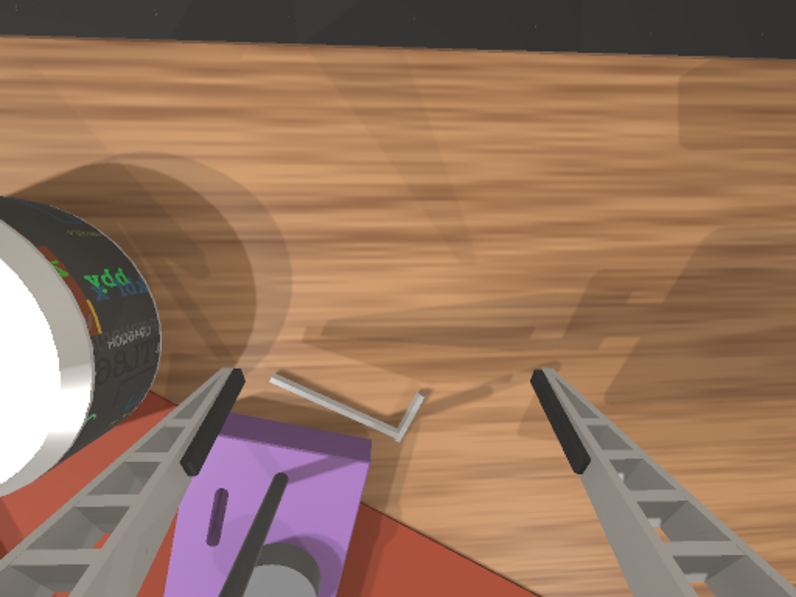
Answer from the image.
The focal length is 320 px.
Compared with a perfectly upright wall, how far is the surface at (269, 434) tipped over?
0°
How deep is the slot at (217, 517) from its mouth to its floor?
0.3 in
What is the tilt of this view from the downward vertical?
9°
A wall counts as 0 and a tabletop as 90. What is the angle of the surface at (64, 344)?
46°
